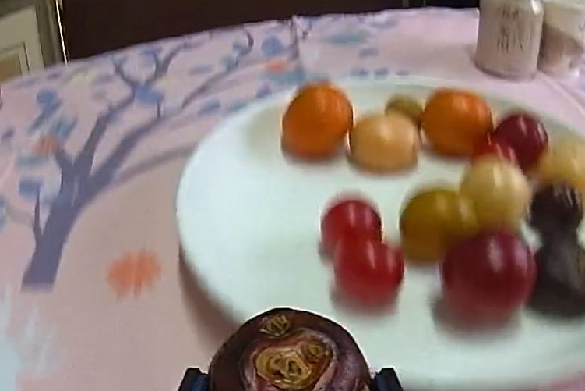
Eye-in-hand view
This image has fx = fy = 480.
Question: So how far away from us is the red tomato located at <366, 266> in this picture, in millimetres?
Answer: Its depth is about 193 millimetres.

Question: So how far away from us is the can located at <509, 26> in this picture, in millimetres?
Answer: Its depth is about 377 millimetres.

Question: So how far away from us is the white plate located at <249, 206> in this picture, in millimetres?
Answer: Its depth is about 262 millimetres.

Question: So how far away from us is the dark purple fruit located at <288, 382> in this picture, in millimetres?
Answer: Its depth is about 109 millimetres.

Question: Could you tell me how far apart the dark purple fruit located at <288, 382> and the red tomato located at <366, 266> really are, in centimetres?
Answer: Just about 9.4 centimetres.

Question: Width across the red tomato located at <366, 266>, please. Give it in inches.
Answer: Around 1.2 inches, I'd say.

